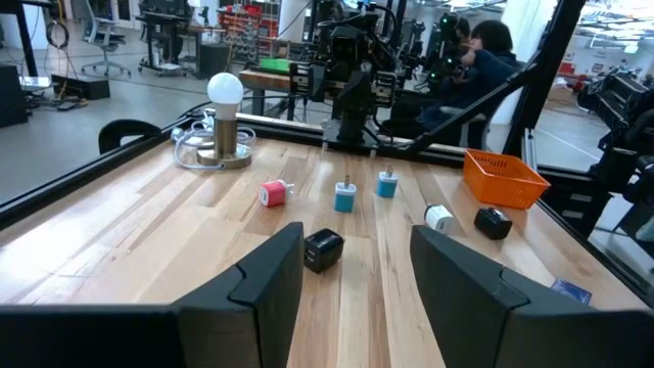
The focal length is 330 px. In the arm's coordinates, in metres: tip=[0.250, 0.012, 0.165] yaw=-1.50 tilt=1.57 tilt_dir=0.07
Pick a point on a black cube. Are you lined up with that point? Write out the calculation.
Black cube: pixel (322, 250)
Going straight down, the gripper lands: below the image
Gap right in the image ≈ 0.003 m
Gap up in the image ≈ 0.226 m
Image right, in the arm's axes = (cos(yaw), sin(yaw)) = (cos(-1.50), sin(-1.50)) = (0.071, -0.997)
Image up, in the arm's axes = (-sin(yaw), cos(yaw)) = (0.997, 0.071)
Move = gap right · image right + gap up · image up = 0.003 · (0.071, -0.997) + 0.226 · (0.997, 0.071) = (0.226, 0.013) m
Goal = tip + move = (0.250, 0.012) + (0.226, 0.013) = (0.476, 0.025) m
Distance to move = √(0.226² + 0.013²) = 0.226 m
Lined up (within 0.02 m)? 0.226 ≥ 0.02, so no
